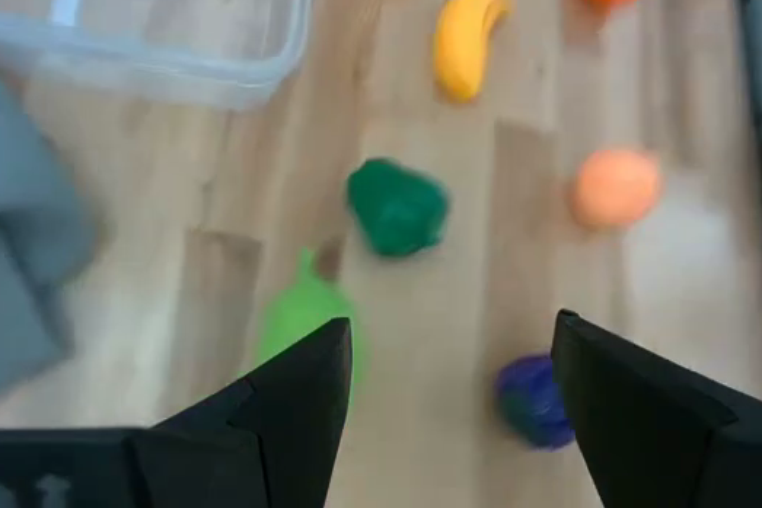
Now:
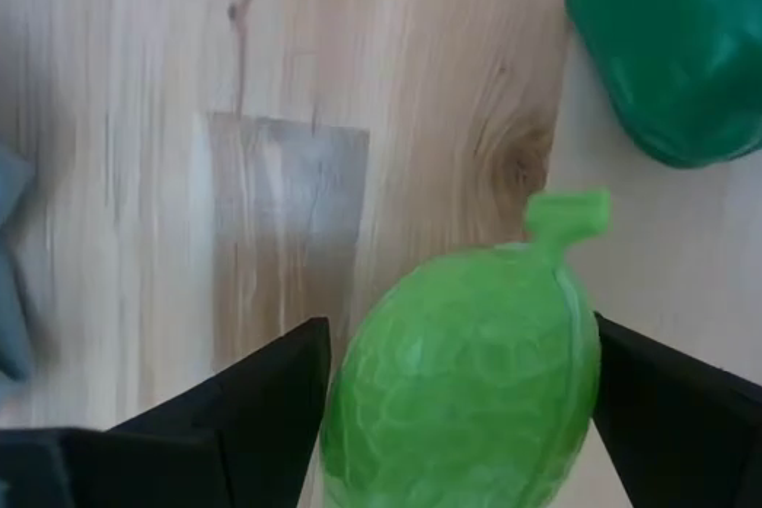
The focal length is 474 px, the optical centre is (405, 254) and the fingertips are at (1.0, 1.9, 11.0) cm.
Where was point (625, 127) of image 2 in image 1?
[372, 242]
